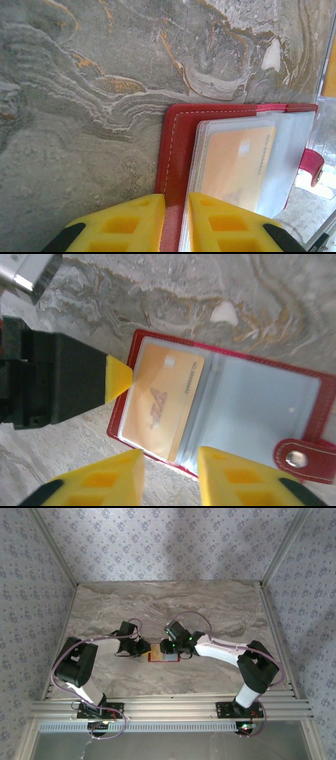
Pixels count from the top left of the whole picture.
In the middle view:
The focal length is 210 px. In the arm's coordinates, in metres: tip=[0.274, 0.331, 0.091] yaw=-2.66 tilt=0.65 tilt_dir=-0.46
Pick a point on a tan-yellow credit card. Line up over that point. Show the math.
Tan-yellow credit card: pixel (160, 398)
Where the gripper would land: (207, 432)
Gap right in the image: about -0.037 m
Gap up in the image: about 0.026 m
Image right, in the arm's axes = (cos(yaw), sin(yaw)) = (cos(-2.66), sin(-2.66)) = (-0.886, -0.463)
Image up, in the arm's axes = (-sin(yaw), cos(yaw)) = (0.463, -0.886)
Move = gap right * image right + gap up * image up = -0.037 * (-0.886, -0.463) + 0.026 * (0.463, -0.886) = (0.045, -0.006) m
Goal = tip + move = (0.274, 0.331) + (0.045, -0.006) = (0.319, 0.325) m
Distance to move = sqrt(0.045^2 + (-0.006)^2) = 0.045 m
Lined up to begin with (within 0.02 m)? 0.045 >= 0.02, so no
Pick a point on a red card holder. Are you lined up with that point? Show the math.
Red card holder: pixel (309, 466)
Where the gripper would land: (207, 432)
Gap right in the image: about 0.063 m
Gap up in the image: about -0.016 m
Image right, in the arm's axes = (cos(yaw), sin(yaw)) = (cos(-2.66), sin(-2.66)) = (-0.886, -0.463)
Image up, in the arm's axes = (-sin(yaw), cos(yaw)) = (0.463, -0.886)
Move = gap right * image right + gap up * image up = 0.063 * (-0.886, -0.463) + (-0.016) * (0.463, -0.886) = (-0.063, -0.015) m
Goal = tip + move = (0.274, 0.331) + (-0.063, -0.015) = (0.211, 0.316) m
Distance to move = sqrt((-0.063)^2 + (-0.015)^2) = 0.065 m
Lined up (within 0.02 m)? 0.065 >= 0.02, so no
